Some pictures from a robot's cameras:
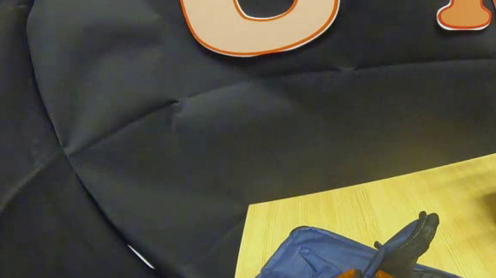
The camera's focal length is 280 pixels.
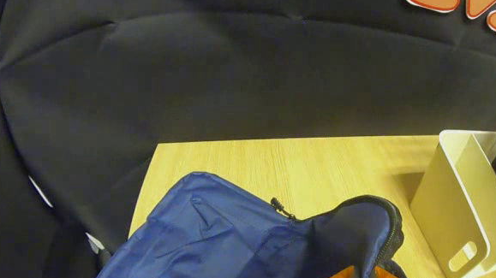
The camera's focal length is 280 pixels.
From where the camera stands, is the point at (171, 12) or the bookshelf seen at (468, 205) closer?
the bookshelf seen at (468, 205)

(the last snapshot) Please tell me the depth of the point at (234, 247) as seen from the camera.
35.1 centimeters

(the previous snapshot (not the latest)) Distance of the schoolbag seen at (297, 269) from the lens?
37.1 centimeters

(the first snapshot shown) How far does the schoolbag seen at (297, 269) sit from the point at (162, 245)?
41.9 centimeters

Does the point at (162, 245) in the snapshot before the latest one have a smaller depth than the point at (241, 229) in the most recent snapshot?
nope

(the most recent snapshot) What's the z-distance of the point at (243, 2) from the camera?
42.8 centimeters

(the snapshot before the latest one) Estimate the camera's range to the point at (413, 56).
42.4 centimeters

